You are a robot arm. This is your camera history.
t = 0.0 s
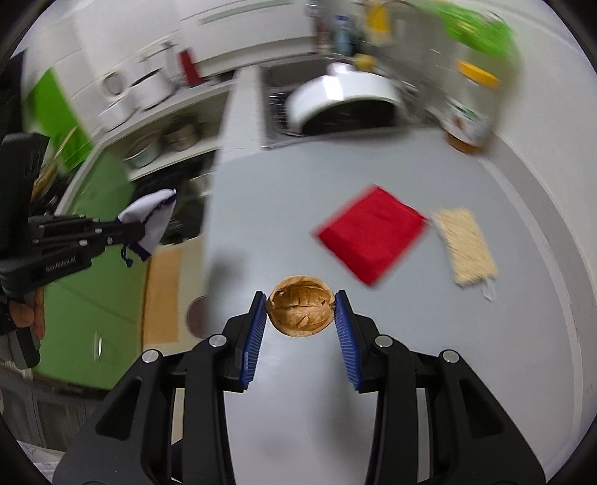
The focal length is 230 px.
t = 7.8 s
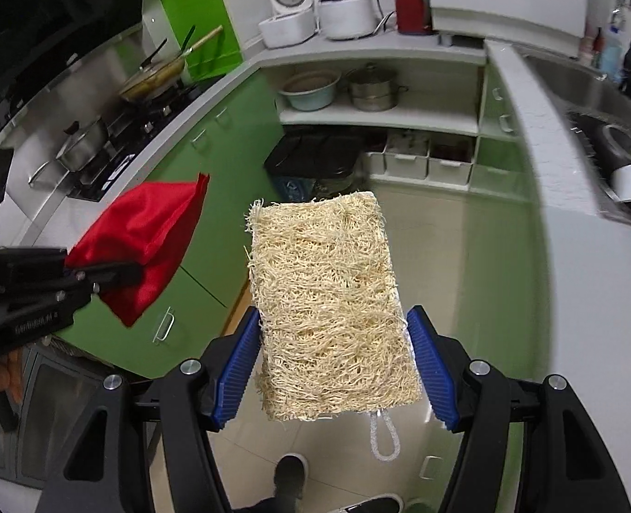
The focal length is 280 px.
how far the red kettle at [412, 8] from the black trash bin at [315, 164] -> 78 cm.
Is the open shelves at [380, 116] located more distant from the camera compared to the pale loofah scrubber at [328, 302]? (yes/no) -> Yes.
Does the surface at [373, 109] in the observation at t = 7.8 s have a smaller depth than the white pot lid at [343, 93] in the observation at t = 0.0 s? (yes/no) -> No.
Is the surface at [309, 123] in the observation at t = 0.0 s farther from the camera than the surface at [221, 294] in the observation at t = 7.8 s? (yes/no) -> No.
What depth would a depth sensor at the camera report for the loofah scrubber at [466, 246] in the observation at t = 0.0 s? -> 22 cm.
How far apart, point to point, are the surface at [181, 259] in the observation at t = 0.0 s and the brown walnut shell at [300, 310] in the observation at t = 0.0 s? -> 141 cm.
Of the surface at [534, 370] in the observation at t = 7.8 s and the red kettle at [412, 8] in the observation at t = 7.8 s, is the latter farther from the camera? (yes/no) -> Yes.
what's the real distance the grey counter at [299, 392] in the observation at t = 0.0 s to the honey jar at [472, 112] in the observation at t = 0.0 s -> 48 cm.
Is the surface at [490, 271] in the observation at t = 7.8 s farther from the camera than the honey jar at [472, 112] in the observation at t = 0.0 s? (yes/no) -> Yes.
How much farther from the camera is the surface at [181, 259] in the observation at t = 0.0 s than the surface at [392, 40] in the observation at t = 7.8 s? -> 49 cm.
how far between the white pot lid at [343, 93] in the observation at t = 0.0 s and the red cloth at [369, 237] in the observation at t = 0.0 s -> 23 cm.
